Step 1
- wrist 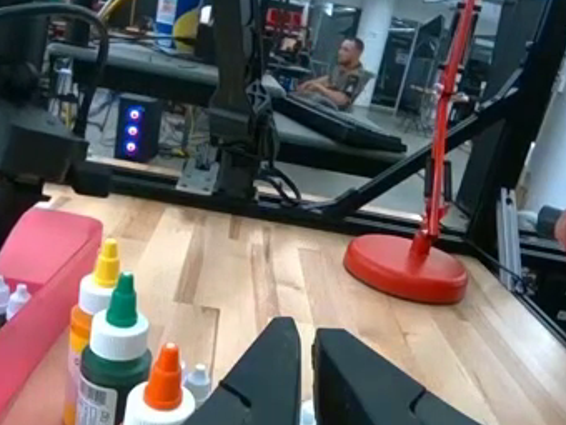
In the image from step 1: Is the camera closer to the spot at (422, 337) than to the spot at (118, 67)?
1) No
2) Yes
2) Yes
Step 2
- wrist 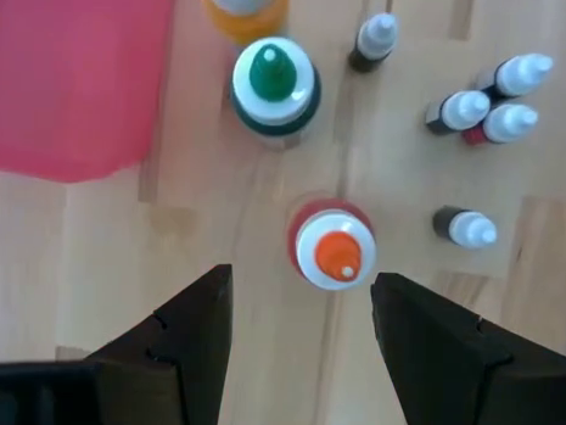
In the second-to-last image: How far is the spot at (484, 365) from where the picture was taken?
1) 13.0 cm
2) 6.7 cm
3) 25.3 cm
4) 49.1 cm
4) 49.1 cm
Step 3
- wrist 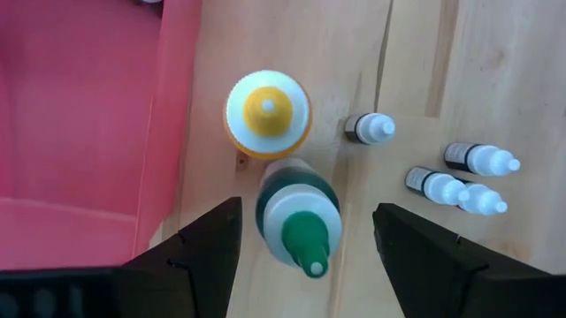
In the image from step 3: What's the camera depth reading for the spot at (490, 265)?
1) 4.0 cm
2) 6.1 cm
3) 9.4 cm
2) 6.1 cm
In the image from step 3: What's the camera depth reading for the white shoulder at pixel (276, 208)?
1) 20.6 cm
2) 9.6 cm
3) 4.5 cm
2) 9.6 cm
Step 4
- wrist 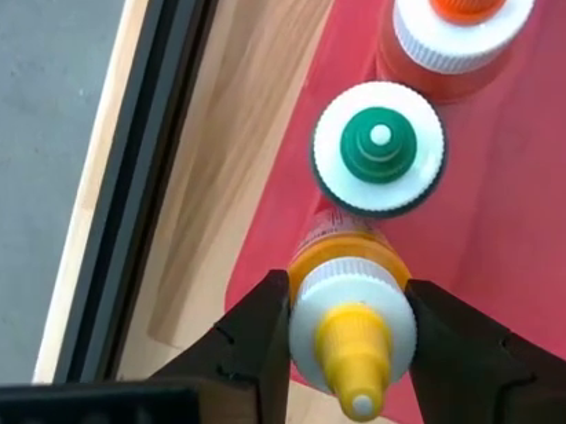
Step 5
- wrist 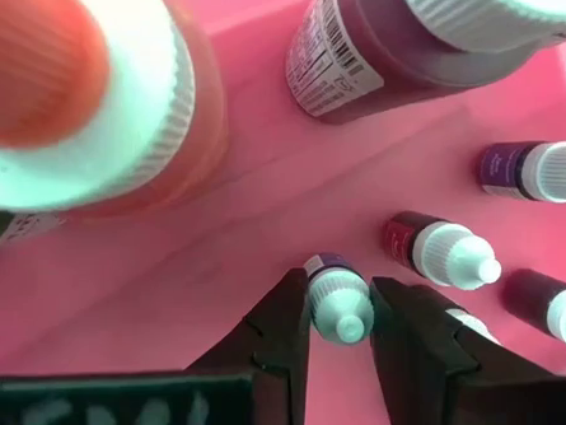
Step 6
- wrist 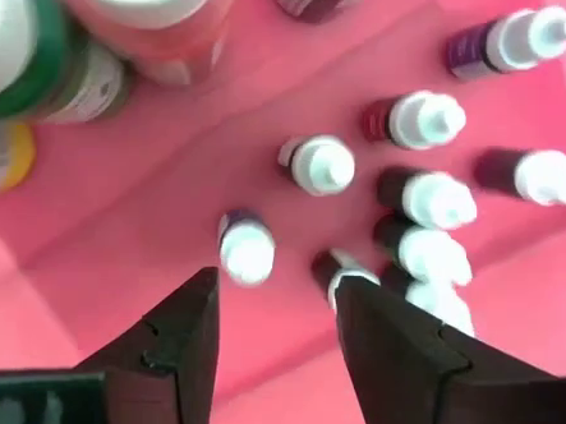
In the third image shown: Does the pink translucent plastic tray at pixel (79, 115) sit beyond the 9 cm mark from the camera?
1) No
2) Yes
2) Yes
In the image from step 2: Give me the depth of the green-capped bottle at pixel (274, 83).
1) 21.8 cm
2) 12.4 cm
2) 12.4 cm
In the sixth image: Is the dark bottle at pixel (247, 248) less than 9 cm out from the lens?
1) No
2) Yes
1) No
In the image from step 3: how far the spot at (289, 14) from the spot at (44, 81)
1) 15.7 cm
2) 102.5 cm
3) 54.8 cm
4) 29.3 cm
1) 15.7 cm
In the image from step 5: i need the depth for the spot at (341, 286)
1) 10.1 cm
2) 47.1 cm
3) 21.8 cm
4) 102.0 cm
1) 10.1 cm
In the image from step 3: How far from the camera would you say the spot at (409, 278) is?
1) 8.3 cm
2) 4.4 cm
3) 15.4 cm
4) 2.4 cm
1) 8.3 cm
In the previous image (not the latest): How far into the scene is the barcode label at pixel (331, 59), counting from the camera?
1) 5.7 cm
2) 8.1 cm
2) 8.1 cm
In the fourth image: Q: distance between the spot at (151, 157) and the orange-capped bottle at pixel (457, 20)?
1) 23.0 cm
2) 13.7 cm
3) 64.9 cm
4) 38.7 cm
2) 13.7 cm
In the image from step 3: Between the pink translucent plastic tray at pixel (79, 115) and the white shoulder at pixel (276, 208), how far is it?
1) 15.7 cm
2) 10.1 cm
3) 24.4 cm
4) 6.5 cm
1) 15.7 cm
